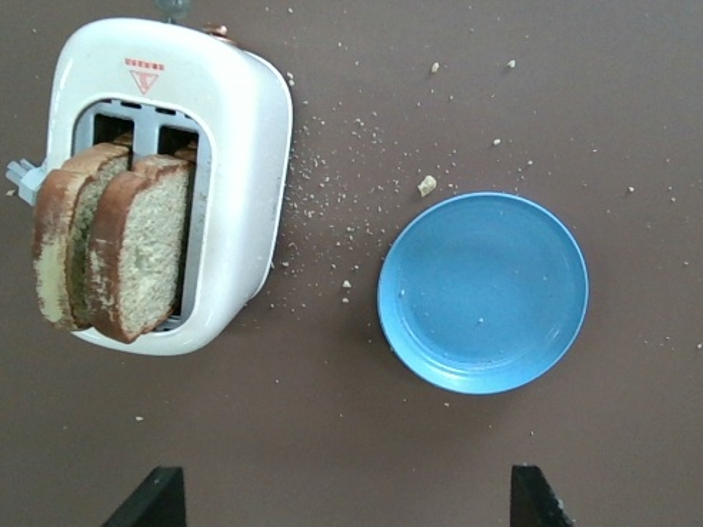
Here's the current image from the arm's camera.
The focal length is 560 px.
Current distance from fingertips to the slice at (x=137, y=242), in mm? Roughly is fine.
208 millimetres

the move, not forward, that aims the claw at the blue plate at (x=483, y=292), in mm? Roughly is fine.
Right 105 millimetres; up 7 millimetres

Which way is the toaster from the hand, and how far along each of the hand's axes, in mm? Roughly is fine.
Left 122 millimetres; up 160 millimetres; forward 187 millimetres

Is the blue plate still farther away than 240 millimetres along the line the tool tip is pointing?
Yes

